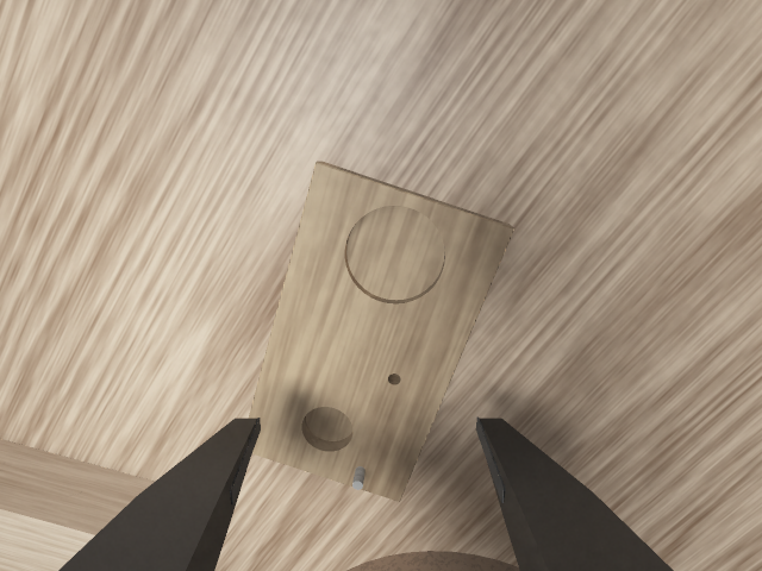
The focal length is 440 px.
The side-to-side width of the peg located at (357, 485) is 0.5cm.
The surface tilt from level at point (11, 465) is 90 degrees.
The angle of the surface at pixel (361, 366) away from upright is 90 degrees.
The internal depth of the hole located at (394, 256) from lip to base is 0.5cm.
